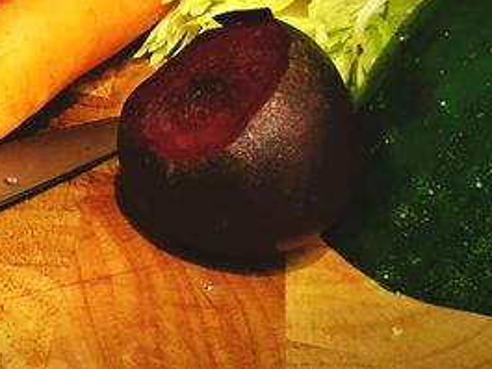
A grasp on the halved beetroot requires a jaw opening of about 0.068 m.
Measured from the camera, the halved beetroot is 0.357 m away.
